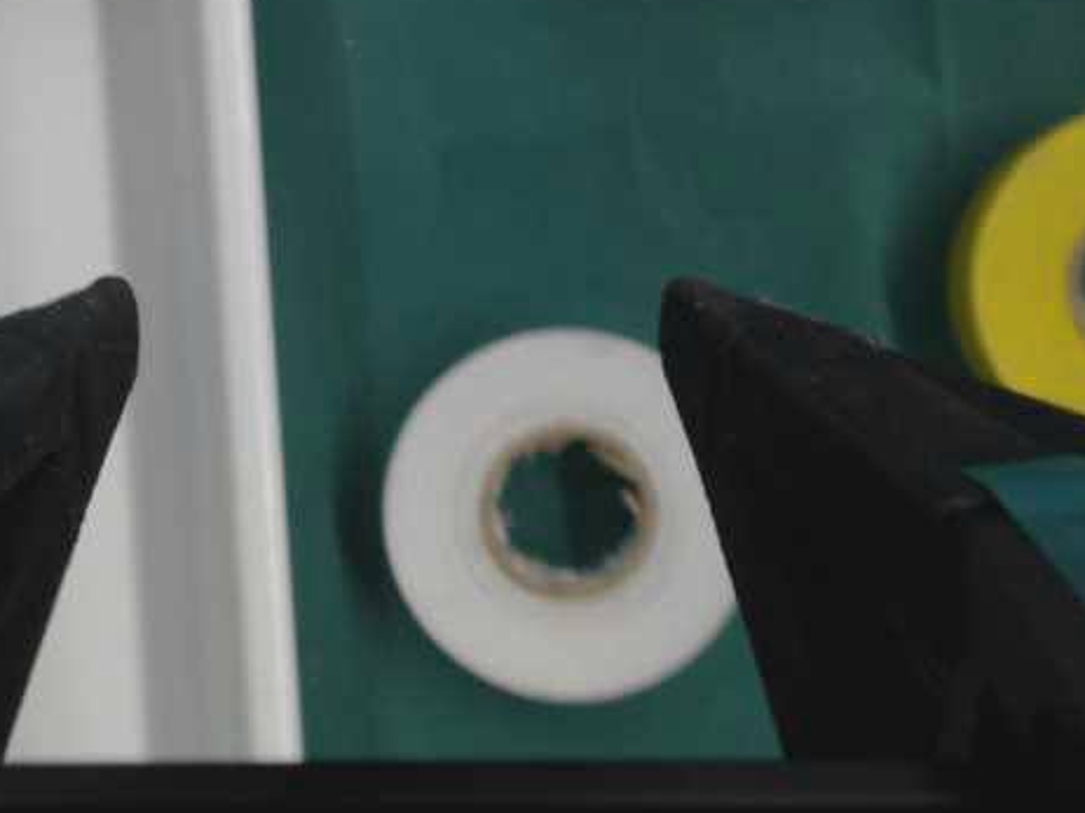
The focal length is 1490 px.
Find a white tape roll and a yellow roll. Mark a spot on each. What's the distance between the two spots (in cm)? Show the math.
White tape roll: pixel (547, 633), depth: about 30.7 cm
Yellow roll: pixel (1036, 219), depth: about 30.0 cm
Difference in the image plane: about 13.0 cm
Depth difference = 30.7 - 30.0 = 0.7 cm
Straight-line distance = sqrt(difference in the image plane^2 + depth difference^2) = sqrt(13.0^2 + 0.7^2) = 13.0 cm
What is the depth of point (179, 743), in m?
0.33
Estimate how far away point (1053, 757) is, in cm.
8.7
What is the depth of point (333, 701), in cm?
33.0
